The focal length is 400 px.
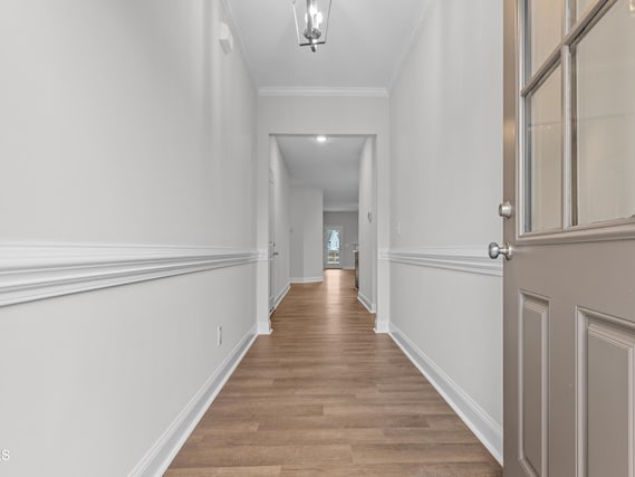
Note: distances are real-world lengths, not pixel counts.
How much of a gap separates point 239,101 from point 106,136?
2.11m

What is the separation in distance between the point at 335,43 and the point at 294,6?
730mm

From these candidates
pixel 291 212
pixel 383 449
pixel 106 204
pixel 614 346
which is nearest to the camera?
pixel 614 346

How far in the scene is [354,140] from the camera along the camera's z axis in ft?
18.8

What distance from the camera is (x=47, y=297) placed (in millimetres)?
869

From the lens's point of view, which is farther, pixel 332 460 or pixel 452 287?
pixel 452 287

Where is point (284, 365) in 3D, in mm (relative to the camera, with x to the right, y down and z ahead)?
(-237, 911, 2835)

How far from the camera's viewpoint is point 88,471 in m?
1.03

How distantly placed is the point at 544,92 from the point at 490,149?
0.66m

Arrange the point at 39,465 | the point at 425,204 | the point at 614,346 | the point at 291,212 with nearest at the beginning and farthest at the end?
the point at 614,346, the point at 39,465, the point at 425,204, the point at 291,212

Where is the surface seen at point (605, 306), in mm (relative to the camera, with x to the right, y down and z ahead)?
(532, 126, 713)

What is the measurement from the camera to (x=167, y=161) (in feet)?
5.27

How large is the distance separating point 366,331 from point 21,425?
345 centimetres

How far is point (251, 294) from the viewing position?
12.0ft

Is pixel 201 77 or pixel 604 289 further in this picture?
pixel 201 77

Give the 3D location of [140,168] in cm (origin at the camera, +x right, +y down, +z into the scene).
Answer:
(-60, -24, 135)

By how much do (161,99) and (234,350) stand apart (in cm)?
190

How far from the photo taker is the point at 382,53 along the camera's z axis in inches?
129

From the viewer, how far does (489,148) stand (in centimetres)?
167

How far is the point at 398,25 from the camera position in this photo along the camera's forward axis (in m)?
2.86

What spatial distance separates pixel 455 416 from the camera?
6.39ft

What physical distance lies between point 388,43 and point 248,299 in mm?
2429

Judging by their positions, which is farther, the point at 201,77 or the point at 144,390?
the point at 201,77
